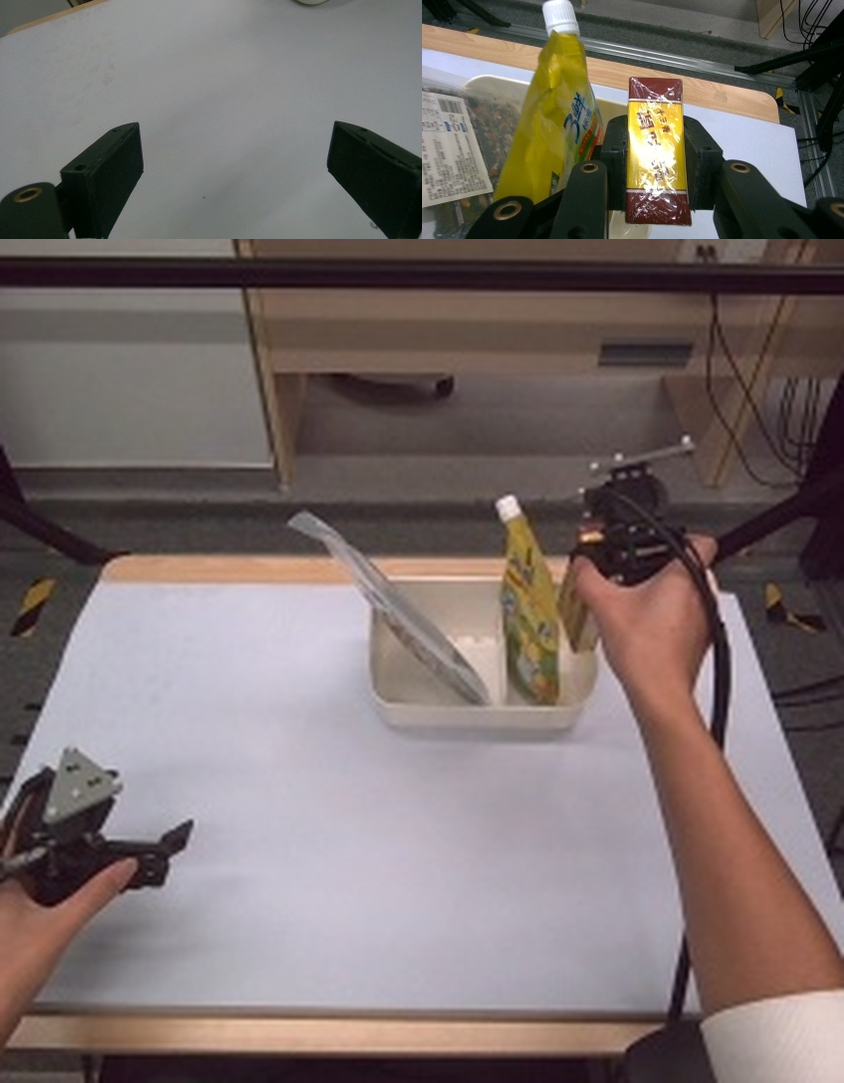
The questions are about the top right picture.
(1) depth from camera for the pouch at (552, 124)
Options: 11.0 centimetres | 2.3 centimetres | 5.0 centimetres
Solution: 11.0 centimetres
(2) please estimate depth for the spot at (664, 20)
Options: 563.6 centimetres | 273.6 centimetres | 132.8 centimetres
Solution: 132.8 centimetres
(3) What is the depth value of the spot at (697, 200)?
Options: 5.3 centimetres | 3.6 centimetres | 7.9 centimetres | 2.4 centimetres
Solution: 7.9 centimetres
(4) I want to know how far the pouch at (552, 124) is from the spot at (683, 210).
Options: 10.9 centimetres | 7.4 centimetres | 23.6 centimetres | 16.0 centimetres
Solution: 7.4 centimetres
